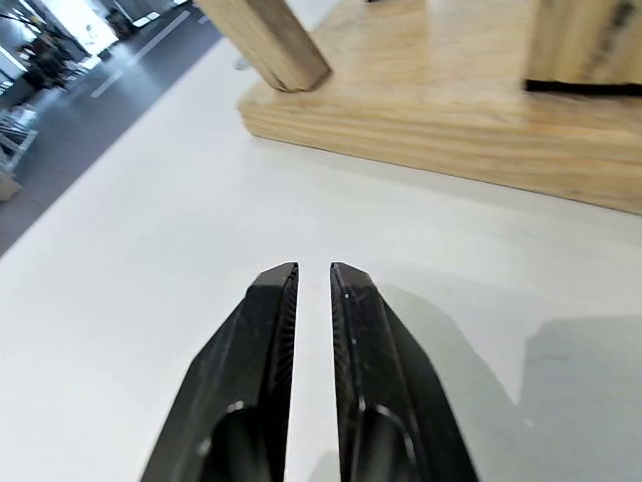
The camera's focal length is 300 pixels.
### Give the 3D distance separating point column 258, row 97 and point column 576, row 170. In inches, please.
7.3 inches

### What's the distance from my viewpoint to point column 575, row 174 (inches)?
4.0 inches

### what is distance of point column 576, row 170 to the camera
In inches, please.
3.9 inches

### point column 492, row 205 or point column 546, row 345 nearer to camera
point column 546, row 345

### dist point column 238, row 327 to point column 492, row 205 (inches)?
4.0 inches

### How much more depth does point column 304, row 101 have than point column 238, row 327 (inches)?
4.3 inches

